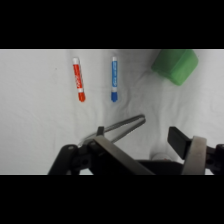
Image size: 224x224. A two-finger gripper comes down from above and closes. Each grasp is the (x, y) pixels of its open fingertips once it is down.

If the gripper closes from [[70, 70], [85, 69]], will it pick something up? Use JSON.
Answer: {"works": true}

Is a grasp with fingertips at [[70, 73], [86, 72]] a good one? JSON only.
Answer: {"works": true}

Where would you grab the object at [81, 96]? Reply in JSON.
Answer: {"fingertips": [[73, 81], [85, 80]]}

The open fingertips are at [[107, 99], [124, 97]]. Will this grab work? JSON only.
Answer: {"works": false, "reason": "off_balance"}

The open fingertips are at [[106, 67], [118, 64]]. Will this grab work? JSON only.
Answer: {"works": false, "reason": "off_balance"}

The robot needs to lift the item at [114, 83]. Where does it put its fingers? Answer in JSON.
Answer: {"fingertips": [[108, 82], [120, 82]]}

